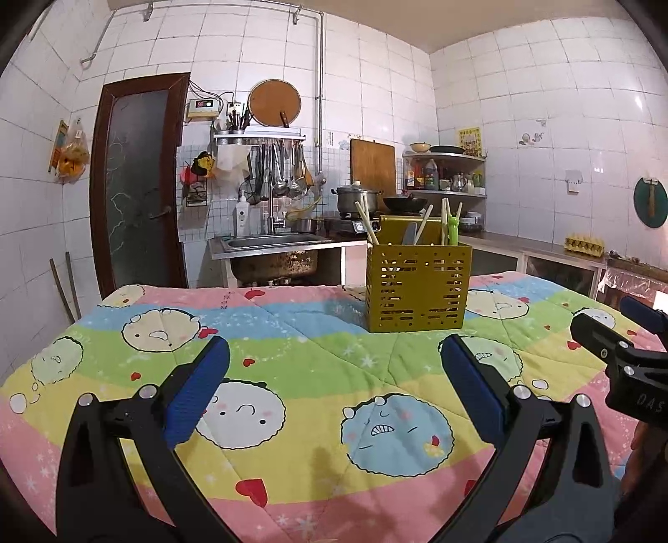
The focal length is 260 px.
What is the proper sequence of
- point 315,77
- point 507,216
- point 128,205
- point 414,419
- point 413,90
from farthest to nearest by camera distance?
point 413,90 > point 507,216 > point 315,77 > point 128,205 > point 414,419

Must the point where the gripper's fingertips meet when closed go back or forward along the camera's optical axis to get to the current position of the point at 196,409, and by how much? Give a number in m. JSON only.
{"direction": "back", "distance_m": 0.058}

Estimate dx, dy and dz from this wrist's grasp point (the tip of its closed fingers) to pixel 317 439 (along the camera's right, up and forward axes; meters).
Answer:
(-0.013, -0.107, 0.047)

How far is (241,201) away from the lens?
1473 millimetres

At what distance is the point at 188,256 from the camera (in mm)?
1434

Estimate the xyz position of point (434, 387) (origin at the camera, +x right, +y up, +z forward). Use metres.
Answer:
(0.105, -0.127, 0.233)

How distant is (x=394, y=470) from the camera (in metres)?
0.141

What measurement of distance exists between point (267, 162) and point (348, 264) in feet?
2.675

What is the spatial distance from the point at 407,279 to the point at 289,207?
4.612 ft

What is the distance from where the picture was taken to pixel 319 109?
5.284 feet

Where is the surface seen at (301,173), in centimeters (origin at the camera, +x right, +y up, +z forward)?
(-21.4, 60.4, 160.5)

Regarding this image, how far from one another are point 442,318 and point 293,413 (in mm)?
261

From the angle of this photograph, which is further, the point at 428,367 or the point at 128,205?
the point at 128,205

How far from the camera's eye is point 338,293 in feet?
1.642

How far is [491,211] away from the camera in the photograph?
6.240 ft

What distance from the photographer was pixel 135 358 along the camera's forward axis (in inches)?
9.52

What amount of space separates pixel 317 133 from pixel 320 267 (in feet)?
3.213

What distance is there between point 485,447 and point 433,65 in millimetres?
3129

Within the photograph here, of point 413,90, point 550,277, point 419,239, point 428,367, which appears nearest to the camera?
point 428,367

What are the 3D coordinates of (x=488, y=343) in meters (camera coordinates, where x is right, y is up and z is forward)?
(0.216, -0.108, 0.303)

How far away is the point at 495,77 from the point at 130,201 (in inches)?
118.26

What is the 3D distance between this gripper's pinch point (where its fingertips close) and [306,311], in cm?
29.6

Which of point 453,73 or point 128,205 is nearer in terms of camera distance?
point 128,205

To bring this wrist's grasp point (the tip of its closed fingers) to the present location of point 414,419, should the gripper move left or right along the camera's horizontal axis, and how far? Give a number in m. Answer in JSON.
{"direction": "right", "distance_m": 0.072}

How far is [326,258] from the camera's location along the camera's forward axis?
4.442ft

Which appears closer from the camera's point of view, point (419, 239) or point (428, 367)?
point (428, 367)

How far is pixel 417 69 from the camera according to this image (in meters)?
1.976
